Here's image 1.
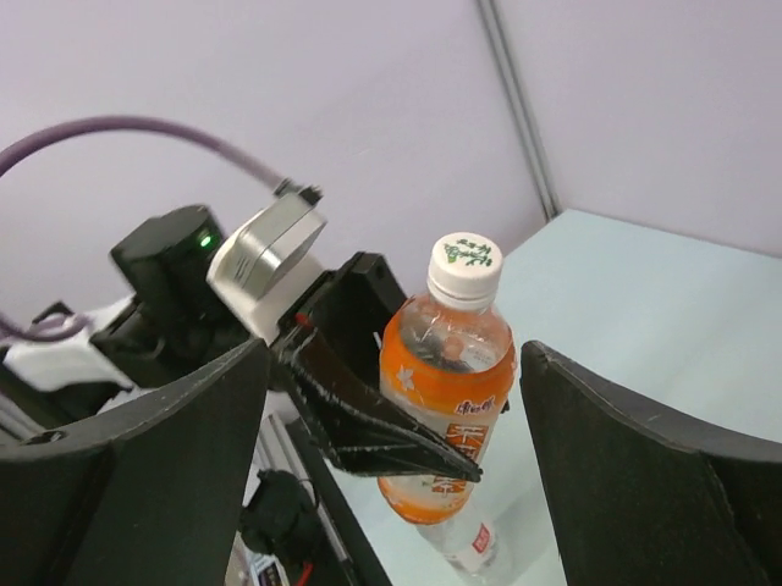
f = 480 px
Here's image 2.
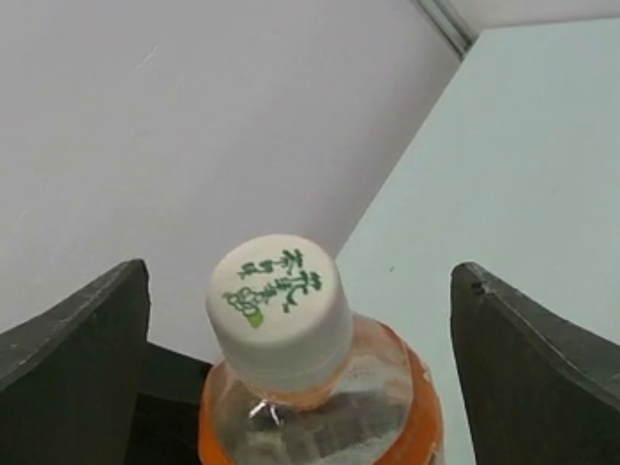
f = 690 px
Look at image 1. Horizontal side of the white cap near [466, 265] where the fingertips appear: left
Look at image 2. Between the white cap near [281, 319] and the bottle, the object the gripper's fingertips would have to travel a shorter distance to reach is the white cap.
